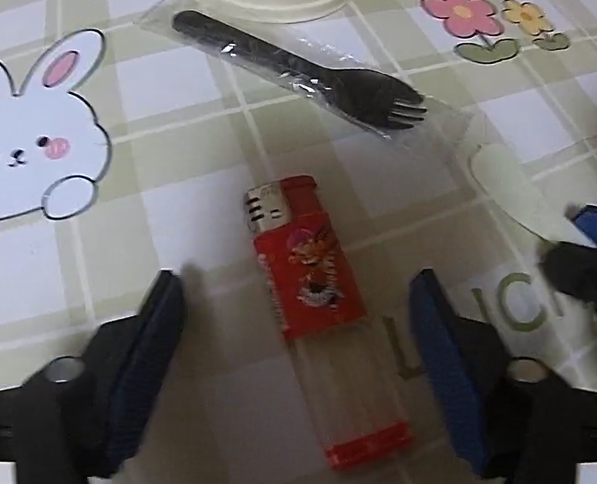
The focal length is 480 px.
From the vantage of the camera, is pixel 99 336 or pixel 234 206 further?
pixel 234 206

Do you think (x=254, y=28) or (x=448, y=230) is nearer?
(x=448, y=230)

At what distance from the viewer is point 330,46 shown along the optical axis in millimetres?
181

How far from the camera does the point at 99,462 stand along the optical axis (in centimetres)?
6.8

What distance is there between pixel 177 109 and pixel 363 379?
0.361 feet

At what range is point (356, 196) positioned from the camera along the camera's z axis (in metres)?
0.15

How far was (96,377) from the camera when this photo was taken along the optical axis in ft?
0.26

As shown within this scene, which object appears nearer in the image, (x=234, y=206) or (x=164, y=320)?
(x=164, y=320)

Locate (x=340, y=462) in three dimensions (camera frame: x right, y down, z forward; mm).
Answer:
(11, 57, 113)

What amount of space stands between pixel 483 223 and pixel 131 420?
0.405ft

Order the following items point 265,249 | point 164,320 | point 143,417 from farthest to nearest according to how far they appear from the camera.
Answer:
point 265,249 → point 164,320 → point 143,417

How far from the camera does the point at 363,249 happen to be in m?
0.14

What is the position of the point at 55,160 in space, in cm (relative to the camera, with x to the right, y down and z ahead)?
(-8.4, -2.5, 14.7)

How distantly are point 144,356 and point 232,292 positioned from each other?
1.79 inches

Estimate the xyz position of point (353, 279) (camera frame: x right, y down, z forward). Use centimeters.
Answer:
(1.5, 1.0, 12.9)

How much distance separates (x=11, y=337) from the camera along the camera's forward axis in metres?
0.12

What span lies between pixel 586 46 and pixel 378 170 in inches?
6.12

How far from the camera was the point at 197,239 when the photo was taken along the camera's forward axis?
14.1cm

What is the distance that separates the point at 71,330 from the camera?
0.409ft

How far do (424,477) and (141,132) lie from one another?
141 mm

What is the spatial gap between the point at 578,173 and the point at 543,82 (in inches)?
1.95

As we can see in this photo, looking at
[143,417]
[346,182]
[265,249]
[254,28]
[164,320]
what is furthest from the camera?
[254,28]

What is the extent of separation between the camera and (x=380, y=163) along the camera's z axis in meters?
0.16
